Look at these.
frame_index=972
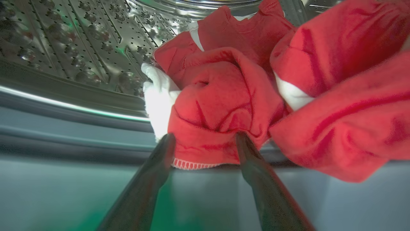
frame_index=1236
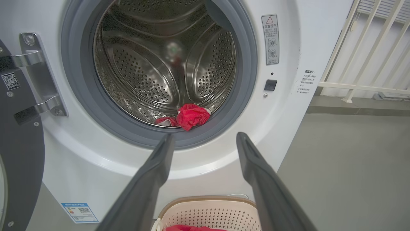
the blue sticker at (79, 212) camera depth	43.0 centimeters
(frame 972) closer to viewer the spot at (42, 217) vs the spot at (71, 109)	The spot at (42, 217)
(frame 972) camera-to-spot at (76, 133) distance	10.1 centimeters
